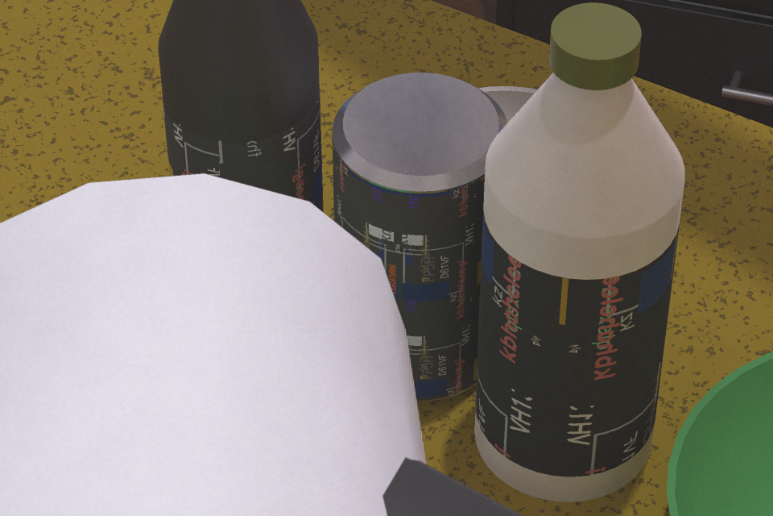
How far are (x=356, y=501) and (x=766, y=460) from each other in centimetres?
52.2

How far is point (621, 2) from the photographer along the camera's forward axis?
2.271 meters

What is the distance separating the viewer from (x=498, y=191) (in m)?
0.782

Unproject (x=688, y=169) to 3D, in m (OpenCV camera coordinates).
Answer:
(0.133, -0.039, 1.001)

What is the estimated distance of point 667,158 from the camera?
0.779 meters

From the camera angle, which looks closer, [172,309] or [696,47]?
[172,309]

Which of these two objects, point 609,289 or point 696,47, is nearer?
point 609,289

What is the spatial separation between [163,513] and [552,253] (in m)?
0.436

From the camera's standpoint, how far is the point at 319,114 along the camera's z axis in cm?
86.6

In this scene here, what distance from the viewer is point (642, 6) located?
7.435 ft

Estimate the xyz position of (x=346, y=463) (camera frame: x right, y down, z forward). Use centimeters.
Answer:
(-0.7, 3.4, 37.3)

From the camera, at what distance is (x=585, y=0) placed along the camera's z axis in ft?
7.486

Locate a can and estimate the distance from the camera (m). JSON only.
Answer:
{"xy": [421, 210], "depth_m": 0.825}

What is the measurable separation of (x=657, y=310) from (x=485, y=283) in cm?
6.3

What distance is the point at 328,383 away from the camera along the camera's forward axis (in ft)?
1.258

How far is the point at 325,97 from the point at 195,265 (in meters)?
0.649

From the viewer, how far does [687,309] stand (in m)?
0.940

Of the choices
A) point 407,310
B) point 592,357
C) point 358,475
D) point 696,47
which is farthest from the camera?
point 696,47
